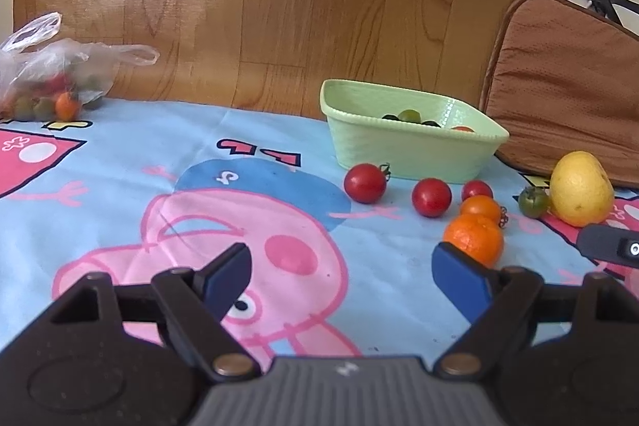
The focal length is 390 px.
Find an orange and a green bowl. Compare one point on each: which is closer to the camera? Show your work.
Orange: pixel (473, 234), depth ≈ 21.3 cm
Green bowl: pixel (415, 151), depth ≈ 31.5 cm
Compare the depths: 21.3 < 31.5
Answer: orange
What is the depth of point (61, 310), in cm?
6.6
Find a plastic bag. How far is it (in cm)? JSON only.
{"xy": [49, 83], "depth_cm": 31.9}
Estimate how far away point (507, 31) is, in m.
0.476
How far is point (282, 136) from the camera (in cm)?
38.4
